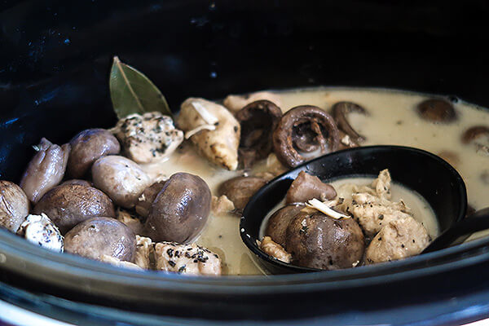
What's your best estimate of how long the button mushroom near x=73, y=205 is, in millimeters? Use a full sentence. Answer: Measured end to end, the button mushroom near x=73, y=205 is approximately 33 millimeters.
Is the mushroom cap near x=304, y=134's width bigger than 80 millimeters? (yes/no) Answer: no
How wide do my fingers need to spread to hold the seasoned chicken piece near x=375, y=205, in millimeters? Use a full sentence. Answer: From the image, the width of the seasoned chicken piece near x=375, y=205 is estimated at 26 millimeters.
Figure out whether the chicken chunk near x=211, y=130 or the button mushroom near x=73, y=205 is nearer the camera. Use a full sentence. Answer: Between the button mushroom near x=73, y=205 and the chicken chunk near x=211, y=130, the lens is nearest to the button mushroom.
What is the longest measurement of the chicken chunk near x=211, y=130, in millimeters? Use a full sentence. Answer: Physically, the chicken chunk near x=211, y=130 is about 41 millimeters in length.
